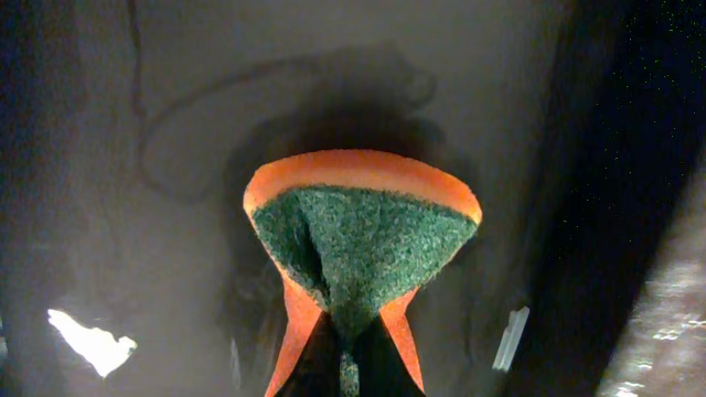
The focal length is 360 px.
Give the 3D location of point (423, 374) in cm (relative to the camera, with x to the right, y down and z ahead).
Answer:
(2.6, 6.5, 13.3)

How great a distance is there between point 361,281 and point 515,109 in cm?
6.9

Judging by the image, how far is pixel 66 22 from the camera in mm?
97

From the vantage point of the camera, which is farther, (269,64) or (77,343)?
(77,343)

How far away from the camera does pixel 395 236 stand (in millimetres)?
83

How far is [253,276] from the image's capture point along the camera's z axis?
12.1 cm

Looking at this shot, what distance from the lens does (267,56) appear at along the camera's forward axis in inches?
3.97

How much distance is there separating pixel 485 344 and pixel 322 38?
117mm

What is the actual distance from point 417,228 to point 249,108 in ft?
0.198

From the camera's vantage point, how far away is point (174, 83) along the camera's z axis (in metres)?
0.102

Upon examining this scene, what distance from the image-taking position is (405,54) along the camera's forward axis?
0.101m

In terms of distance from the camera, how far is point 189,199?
11.3 cm

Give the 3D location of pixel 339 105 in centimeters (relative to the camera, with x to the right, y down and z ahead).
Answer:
(-0.4, -2.7, 10.5)

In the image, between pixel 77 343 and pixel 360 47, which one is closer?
pixel 360 47

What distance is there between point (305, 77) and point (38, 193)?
3.61 inches

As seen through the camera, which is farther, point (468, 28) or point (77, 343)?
point (77, 343)

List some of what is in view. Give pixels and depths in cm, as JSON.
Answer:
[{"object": "sponge", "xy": [360, 238], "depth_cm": 8.2}, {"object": "black tray", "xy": [167, 131], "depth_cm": 10.6}]

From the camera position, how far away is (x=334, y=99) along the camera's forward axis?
10.4 cm
